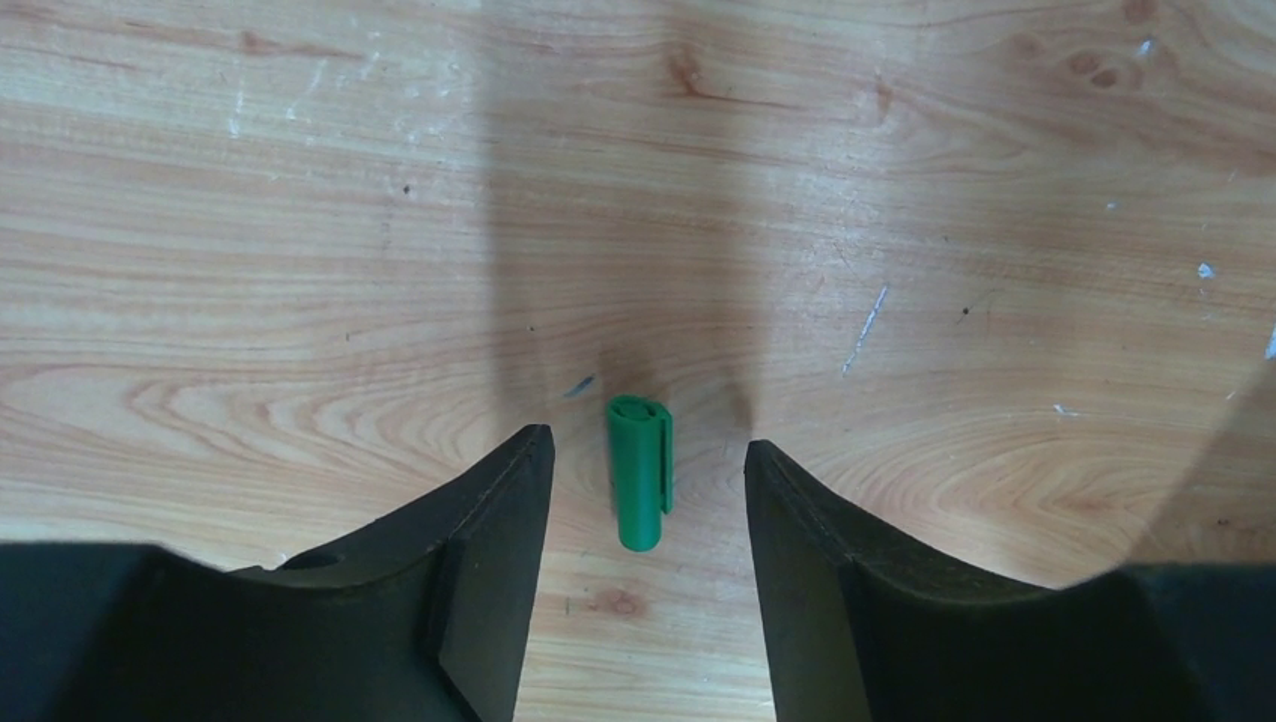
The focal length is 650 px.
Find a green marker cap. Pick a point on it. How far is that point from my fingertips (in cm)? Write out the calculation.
Where the fingertips would meet: at (646, 448), depth: about 14.9 cm
Green marker cap: at (638, 468), depth: about 14.9 cm
Ahead = object depth - fingertip depth = 14.9 - 14.9 = 0.0 cm
Right of the fingertips: about -0.2 cm
Down from the fingertips: about 0.5 cm
Straight-line distance = sqrt(ahead^2 + right^2 + down^2) = sqrt(0.0^2 + (-0.2)^2 + 0.5^2) = 0.5 cm
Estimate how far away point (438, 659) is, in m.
0.071
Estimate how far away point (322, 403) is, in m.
0.152
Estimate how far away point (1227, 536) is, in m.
0.173
